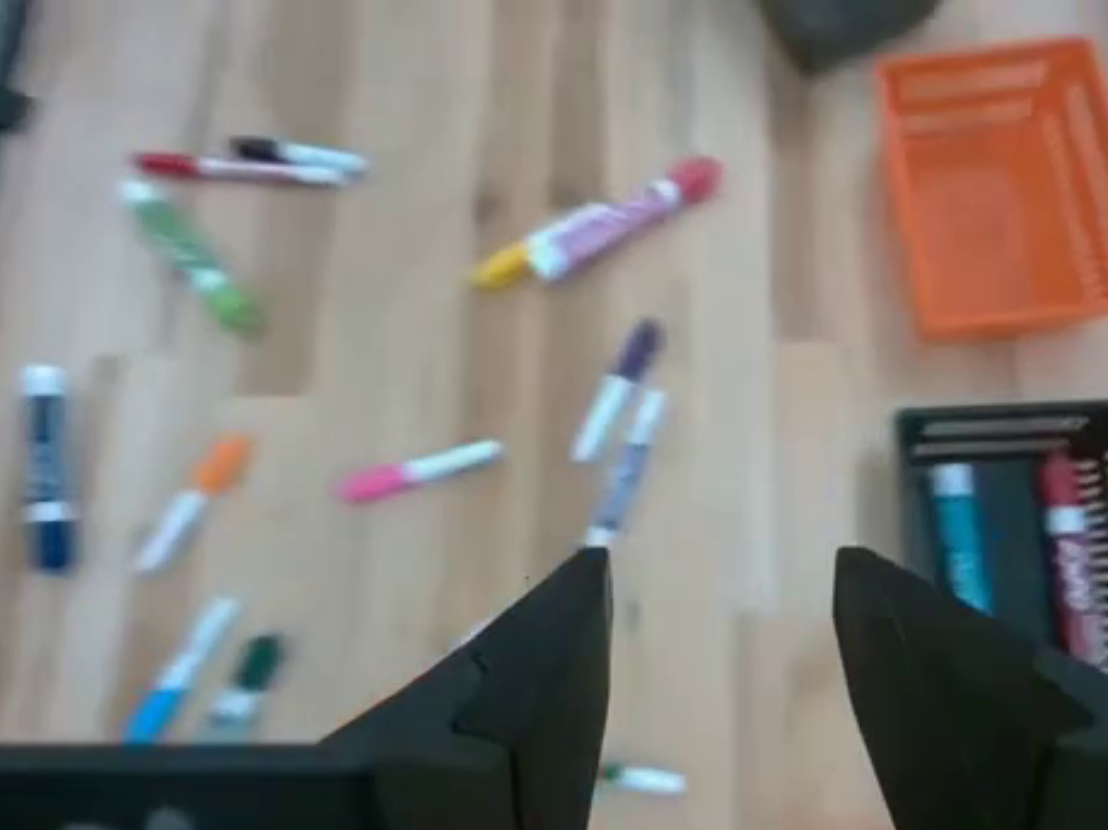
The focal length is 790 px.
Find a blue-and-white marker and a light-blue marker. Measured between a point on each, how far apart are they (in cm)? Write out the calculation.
Blue-and-white marker: pixel (47, 510), depth: about 42.6 cm
Light-blue marker: pixel (952, 474), depth: about 38.9 cm
Difference in the image plane: about 48.1 cm
Depth difference = 42.6 - 38.9 = 3.7 cm
Straight-line distance = sqrt(difference in the image plane^2 + depth difference^2) = sqrt(48.1^2 + 3.7^2) = 48.2 cm
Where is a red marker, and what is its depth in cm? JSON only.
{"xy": [1082, 630], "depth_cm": 36.7}
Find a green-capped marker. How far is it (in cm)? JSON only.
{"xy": [165, 225], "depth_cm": 46.4}
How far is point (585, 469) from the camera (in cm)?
42.3
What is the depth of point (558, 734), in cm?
7.3
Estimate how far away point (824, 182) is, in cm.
45.6
